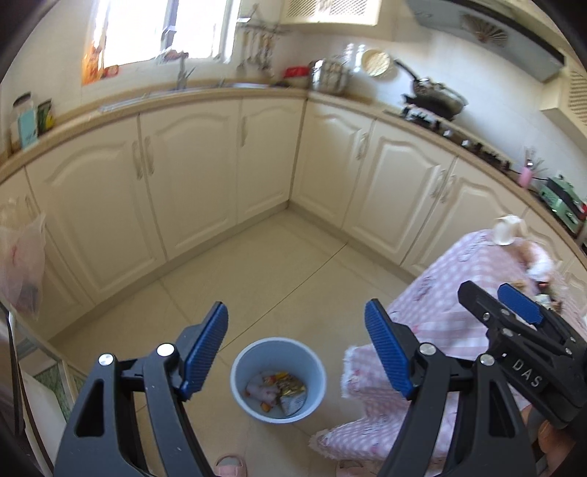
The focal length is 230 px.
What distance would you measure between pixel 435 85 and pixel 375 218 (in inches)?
31.95

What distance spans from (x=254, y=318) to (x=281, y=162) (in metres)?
0.845

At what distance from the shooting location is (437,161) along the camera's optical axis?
2.601ft

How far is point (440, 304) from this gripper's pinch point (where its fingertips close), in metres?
0.332

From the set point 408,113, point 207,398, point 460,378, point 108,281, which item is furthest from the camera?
point 408,113

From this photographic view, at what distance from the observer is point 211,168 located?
0.884m

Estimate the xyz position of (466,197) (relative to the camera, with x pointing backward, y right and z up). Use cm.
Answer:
(-76.9, 74.9, 20.9)

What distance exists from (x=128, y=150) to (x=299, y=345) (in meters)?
0.818

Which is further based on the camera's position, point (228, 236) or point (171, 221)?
point (228, 236)

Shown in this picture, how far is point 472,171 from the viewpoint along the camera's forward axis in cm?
69.9

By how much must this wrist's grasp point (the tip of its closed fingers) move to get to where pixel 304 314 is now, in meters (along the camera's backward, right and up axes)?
(-0.840, 0.039, -0.273)

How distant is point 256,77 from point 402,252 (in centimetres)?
153.5

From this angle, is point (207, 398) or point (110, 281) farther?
point (110, 281)

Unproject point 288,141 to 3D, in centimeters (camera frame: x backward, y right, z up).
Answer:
(-116.2, -4.1, 57.3)

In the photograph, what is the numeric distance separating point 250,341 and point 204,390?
0.277 metres

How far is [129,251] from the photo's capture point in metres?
0.750

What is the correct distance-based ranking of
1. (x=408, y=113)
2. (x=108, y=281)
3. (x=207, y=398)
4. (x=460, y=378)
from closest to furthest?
(x=460, y=378) → (x=207, y=398) → (x=108, y=281) → (x=408, y=113)

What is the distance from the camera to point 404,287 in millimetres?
1165

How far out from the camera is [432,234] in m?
0.961

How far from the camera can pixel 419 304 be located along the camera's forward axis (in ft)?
1.331

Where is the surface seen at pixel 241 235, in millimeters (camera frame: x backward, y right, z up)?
(-1292, -314, 59)

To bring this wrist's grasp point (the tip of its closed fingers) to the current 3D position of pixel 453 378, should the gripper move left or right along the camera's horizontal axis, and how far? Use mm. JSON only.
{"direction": "right", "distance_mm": 60}

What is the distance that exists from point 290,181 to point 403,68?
96.4 cm

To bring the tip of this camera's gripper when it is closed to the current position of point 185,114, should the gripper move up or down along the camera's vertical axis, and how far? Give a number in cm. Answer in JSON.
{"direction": "up", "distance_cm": 50.2}

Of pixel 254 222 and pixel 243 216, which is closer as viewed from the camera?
pixel 243 216

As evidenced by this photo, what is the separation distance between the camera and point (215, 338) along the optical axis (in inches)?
3.75

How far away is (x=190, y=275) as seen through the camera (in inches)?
40.22
